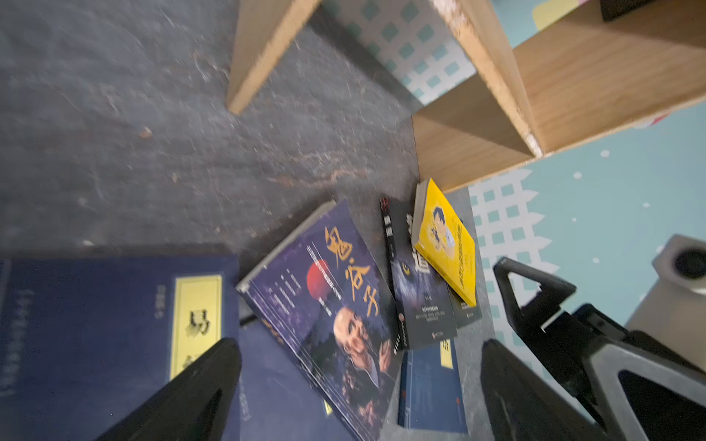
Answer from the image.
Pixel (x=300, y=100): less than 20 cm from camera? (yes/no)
no
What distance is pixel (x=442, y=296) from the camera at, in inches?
16.8 in
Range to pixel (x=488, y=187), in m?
0.743 m
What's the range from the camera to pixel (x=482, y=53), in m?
0.209 m
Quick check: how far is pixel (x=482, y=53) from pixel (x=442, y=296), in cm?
34.3 cm
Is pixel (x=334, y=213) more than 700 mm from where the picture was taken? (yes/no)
no
